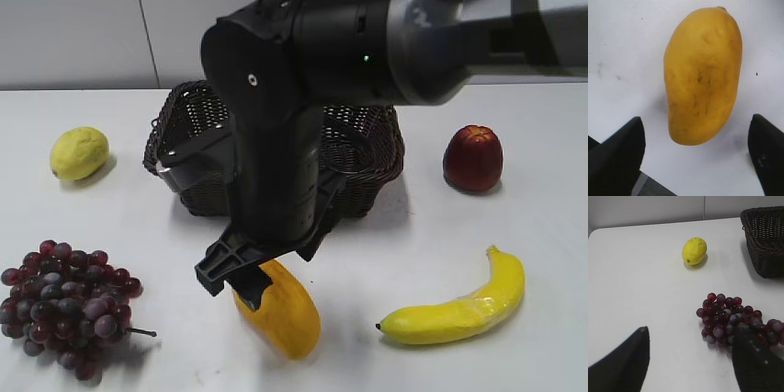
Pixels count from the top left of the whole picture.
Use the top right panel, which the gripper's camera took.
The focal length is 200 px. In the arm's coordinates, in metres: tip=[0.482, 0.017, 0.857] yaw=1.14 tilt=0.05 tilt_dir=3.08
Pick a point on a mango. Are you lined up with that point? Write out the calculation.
Mango: pixel (702, 70)
Where the gripper would land: (698, 108)
Gap right in the image ≈ 0.004 m
Gap up in the image ≈ 0.030 m
Image right, in the arm's axes = (cos(yaw), sin(yaw)) = (cos(1.14), sin(1.14)) = (0.418, 0.909)
Image up, in the arm's axes = (-sin(yaw), cos(yaw)) = (-0.909, 0.418)
Move = gap right × image right + gap up × image up = 0.004 × (0.418, 0.909) + 0.030 × (-0.909, 0.418) = (-0.026, 0.016) m
Target = tip + move = (0.482, 0.017) + (-0.026, 0.016) = (0.456, 0.033) m
Length of the move = √((-0.026)² + 0.016²) = 0.031 m
Lined up (within 0.02 m)? 0.031 ≥ 0.02, so no
